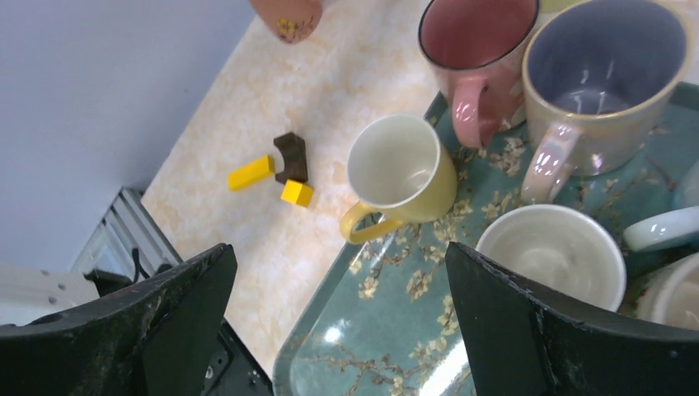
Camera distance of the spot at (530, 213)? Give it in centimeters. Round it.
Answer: It's 23 centimeters away.
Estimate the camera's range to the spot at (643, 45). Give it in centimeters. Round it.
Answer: Depth: 23 centimeters.
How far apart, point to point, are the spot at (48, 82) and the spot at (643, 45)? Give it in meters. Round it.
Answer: Roughly 0.67 meters.
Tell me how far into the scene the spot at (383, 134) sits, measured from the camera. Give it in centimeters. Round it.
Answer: I'd estimate 31 centimeters.
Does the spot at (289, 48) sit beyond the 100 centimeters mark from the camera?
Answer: No
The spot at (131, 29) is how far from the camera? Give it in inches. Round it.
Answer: I'd say 21 inches.
